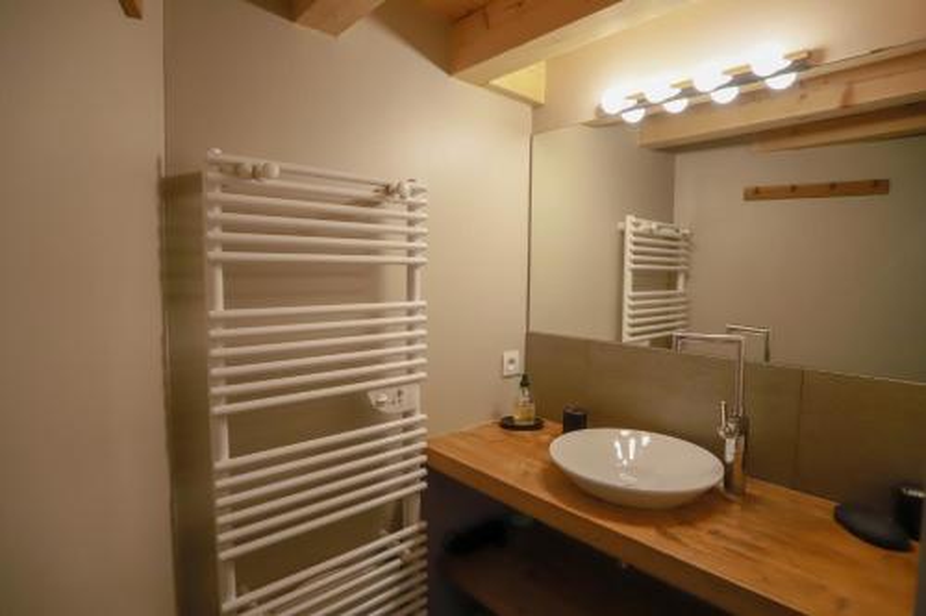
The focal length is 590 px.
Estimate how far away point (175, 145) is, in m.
1.15
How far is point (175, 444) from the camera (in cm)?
117.7
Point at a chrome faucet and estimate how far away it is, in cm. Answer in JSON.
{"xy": [728, 417], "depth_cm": 131.4}
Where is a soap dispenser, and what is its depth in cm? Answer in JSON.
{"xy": [523, 409], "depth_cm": 171.8}
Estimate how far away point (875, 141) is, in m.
1.25
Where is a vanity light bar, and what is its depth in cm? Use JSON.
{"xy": [717, 93], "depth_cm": 142.1}
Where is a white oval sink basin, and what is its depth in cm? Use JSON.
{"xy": [636, 467], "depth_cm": 139.7}
